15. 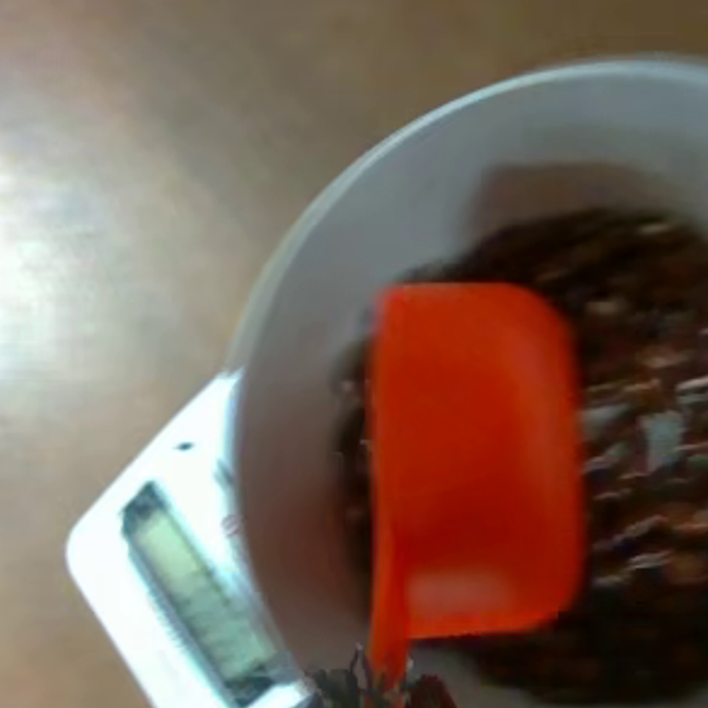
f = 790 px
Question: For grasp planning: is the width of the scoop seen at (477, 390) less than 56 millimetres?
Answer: yes

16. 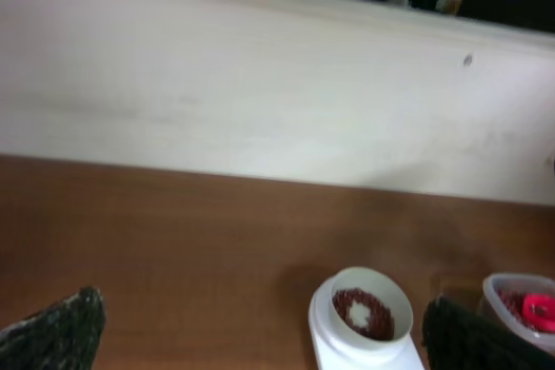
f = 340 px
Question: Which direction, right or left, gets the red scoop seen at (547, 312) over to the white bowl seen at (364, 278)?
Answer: left

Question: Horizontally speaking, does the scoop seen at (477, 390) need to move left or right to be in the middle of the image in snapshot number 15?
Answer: left

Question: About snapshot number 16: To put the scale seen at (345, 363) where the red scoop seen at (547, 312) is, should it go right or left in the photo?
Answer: right

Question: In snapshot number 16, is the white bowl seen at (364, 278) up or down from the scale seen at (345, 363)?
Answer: up

